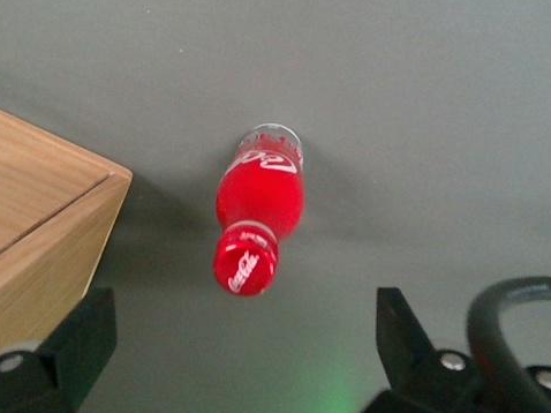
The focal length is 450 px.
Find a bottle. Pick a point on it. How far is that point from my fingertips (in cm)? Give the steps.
Where the fingertips would meet: at (240, 296), depth ~ 15.5 cm
Bottle: at (261, 186), depth ~ 24.3 cm
Ahead = object depth - fingertip depth = 24.3 - 15.5 = 8.8 cm
Right of the fingertips ~ 0.6 cm
Down from the fingertips ~ -3.0 cm
Straight-line distance = sqrt(ahead**2 + right**2 + down**2) = sqrt(8.8**2 + 0.6**2 + (-3.0)**2) = 9.3 cm
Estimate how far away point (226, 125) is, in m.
0.37
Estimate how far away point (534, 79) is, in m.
0.35
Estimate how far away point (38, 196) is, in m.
0.28
